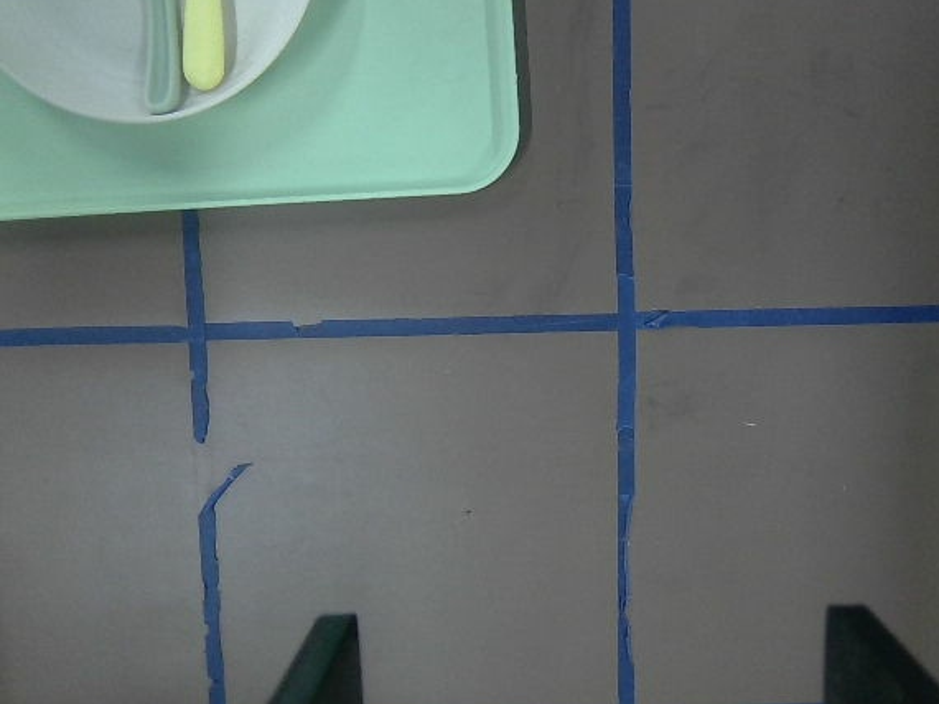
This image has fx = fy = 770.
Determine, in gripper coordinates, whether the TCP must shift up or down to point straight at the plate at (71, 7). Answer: up
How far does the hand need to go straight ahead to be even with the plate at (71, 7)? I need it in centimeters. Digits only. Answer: 27.6
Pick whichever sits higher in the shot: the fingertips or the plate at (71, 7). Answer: the plate at (71, 7)
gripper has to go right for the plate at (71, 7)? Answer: no
